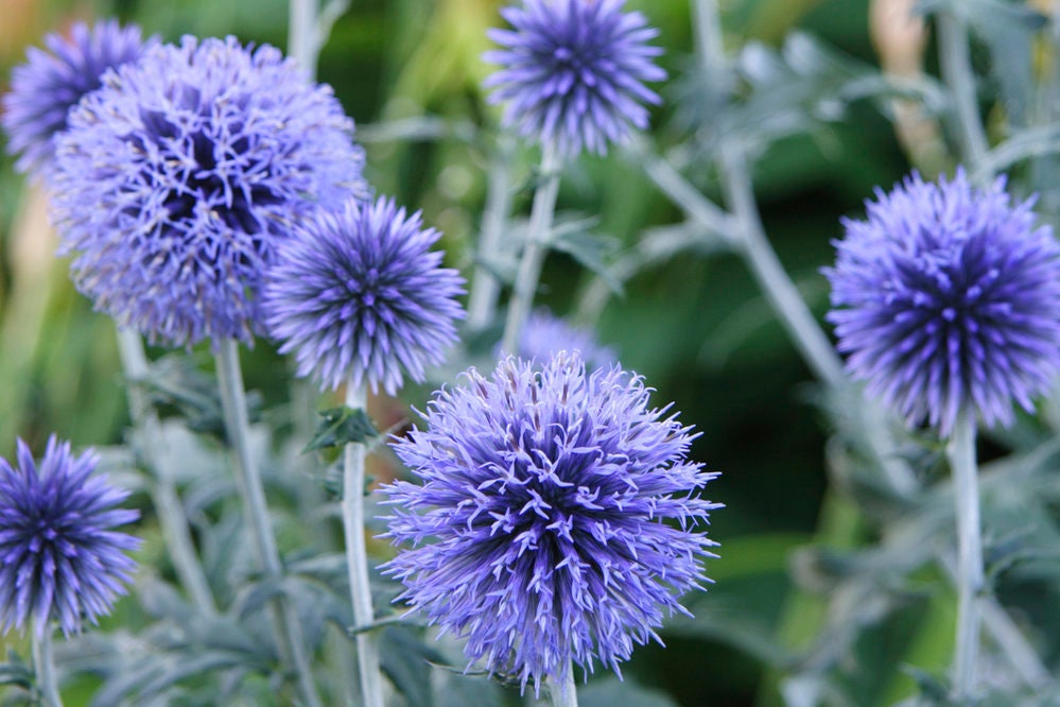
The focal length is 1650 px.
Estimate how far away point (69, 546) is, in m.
0.238
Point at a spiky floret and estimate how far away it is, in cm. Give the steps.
Position in the image: (549, 517)
Endpoints: (428, 616), (673, 415)
Size in the image = √((673 − 428)² + (616 − 415)²) = 317 px
Actual size ≈ 4.1 cm
Depth = focal length × actual size ÷ size in the image = 1650 × 4.1 ÷ 317 = 21.3 cm
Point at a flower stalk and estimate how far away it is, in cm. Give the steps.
Position in the image: (966, 554)
Endpoints: (966, 410), (966, 699)
Size in the image = 699 − 410 = 289 px
Actual size ≈ 4.5 cm
Depth = focal length × actual size ÷ size in the image = 1650 × 4.5 ÷ 289 = 25.7 cm
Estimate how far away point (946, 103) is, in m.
0.343
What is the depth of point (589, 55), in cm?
27.7
